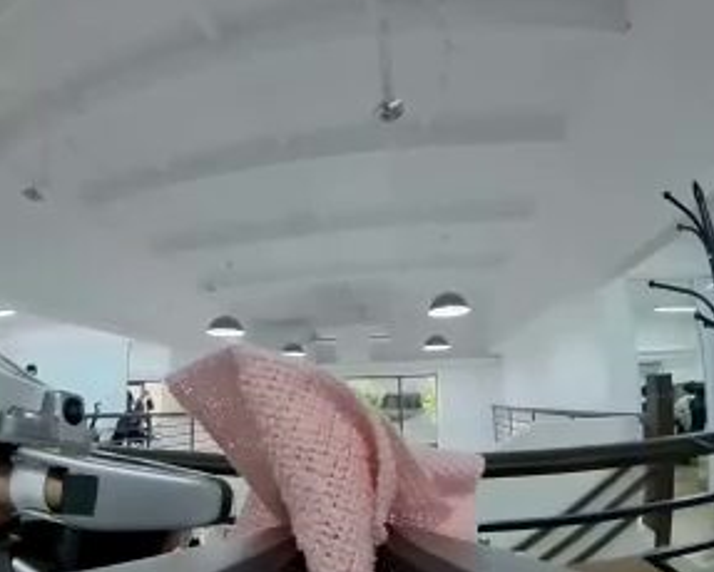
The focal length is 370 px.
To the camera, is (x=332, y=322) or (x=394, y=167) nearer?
(x=394, y=167)

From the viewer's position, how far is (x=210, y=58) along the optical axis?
2.610 metres

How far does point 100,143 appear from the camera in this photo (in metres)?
3.234

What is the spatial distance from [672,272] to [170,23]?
5.016m

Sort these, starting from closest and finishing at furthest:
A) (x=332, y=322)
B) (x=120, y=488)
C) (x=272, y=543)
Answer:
(x=272, y=543), (x=120, y=488), (x=332, y=322)

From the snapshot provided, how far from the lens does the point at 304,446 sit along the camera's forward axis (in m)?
0.093

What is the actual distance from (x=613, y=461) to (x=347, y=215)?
170.96 inches

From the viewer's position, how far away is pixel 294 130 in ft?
11.532

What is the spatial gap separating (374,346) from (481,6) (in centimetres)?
634.6

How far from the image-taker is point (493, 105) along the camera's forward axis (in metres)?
3.215

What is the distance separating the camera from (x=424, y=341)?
7.541 metres

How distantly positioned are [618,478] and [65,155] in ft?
18.413

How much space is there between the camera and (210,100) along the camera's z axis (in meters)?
3.040

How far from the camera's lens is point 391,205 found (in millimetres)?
4763

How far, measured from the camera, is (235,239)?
517.1cm

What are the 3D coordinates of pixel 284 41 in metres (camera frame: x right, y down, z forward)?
(-0.515, -1.801, 2.551)

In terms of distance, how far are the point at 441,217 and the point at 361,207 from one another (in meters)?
1.075

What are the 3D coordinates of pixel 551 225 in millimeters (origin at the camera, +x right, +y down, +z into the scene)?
(2245, -753, 4142)

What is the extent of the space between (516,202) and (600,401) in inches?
102.36

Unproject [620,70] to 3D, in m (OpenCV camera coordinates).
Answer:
(1.917, -1.651, 2.326)

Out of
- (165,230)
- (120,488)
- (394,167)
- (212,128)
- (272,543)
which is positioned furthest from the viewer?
(165,230)

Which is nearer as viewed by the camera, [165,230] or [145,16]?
[145,16]

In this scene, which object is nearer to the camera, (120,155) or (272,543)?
(272,543)
